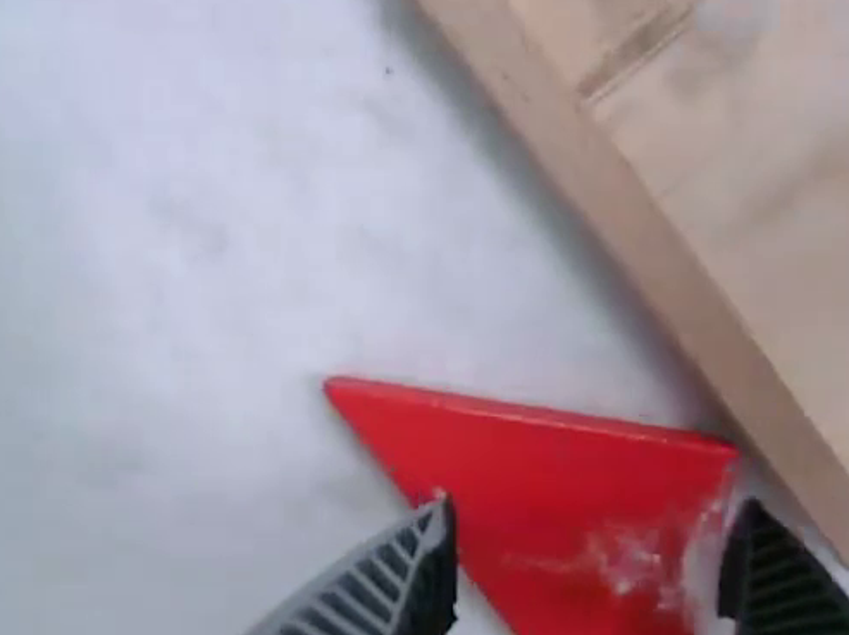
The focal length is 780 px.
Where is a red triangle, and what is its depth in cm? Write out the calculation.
Pixel: (579, 508)
Edge pixels: (484, 591), (685, 434)
Size in pixels = sqrt((685 - 484)^2 + (591 - 434)^2) = 255 px
Physical size ≈ 4.4 cm
Depth = focal length * physical size / size in pixels = 780 * 4.4 / 255 = 13.5 cm
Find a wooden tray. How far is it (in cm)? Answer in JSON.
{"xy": [805, 157], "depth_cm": 13.3}
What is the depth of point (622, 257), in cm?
13.5
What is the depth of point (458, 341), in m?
0.141
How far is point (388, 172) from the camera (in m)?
0.135
